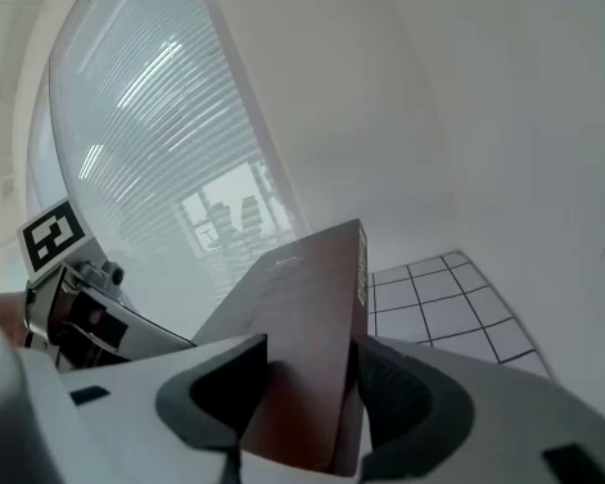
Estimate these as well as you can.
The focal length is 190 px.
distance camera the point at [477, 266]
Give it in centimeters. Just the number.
24.4

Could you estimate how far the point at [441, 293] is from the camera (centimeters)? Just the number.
24.3

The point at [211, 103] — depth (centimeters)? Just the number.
33.5

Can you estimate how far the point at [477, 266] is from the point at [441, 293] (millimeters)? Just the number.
84

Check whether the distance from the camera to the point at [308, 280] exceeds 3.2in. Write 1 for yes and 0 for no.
1

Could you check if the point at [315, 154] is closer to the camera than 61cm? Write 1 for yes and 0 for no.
1

